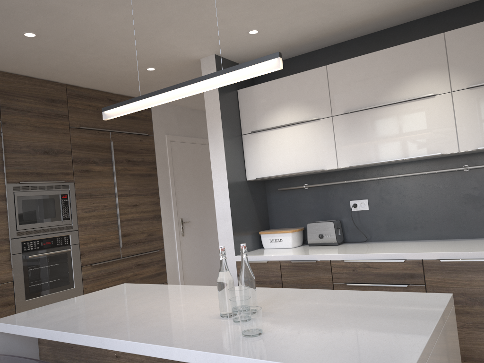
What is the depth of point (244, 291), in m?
1.41
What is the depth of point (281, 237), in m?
3.56
